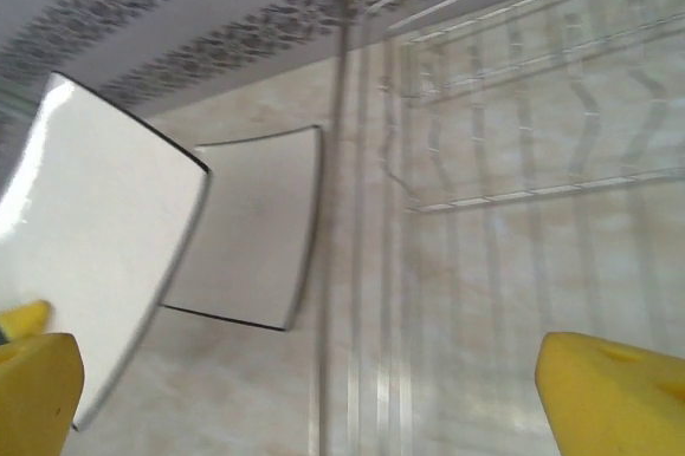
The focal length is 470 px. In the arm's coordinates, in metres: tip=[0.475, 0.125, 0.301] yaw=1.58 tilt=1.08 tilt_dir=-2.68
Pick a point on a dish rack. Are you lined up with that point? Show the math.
Dish rack: at (515, 204)
Where the gripper would land if lowered straight down: (590, 393)
Error right in the picture ≈ -0.020 m
Error up in the picture ≈ 0.135 m
Picture right, in the arm's axes = (cos(yaw), sin(yaw)) = (cos(1.58), sin(1.58)) = (-0.009, 1.000)
Picture up, in the arm's axes = (-sin(yaw), cos(yaw)) = (-1.000, -0.009)
Move = error right * picture right + error up * picture up = -0.020 * (-0.009, 1.000) + 0.135 * (-1.000, -0.009) = (-0.135, -0.021) m
New position = tip + move = (0.475, 0.125) + (-0.135, -0.021) = (0.340, 0.104) m
Distance to move = sqrt((-0.135)^2 + (-0.021)^2) = 0.137 m
Lined up (within 0.02 m)? 0.137 >= 0.02, so no
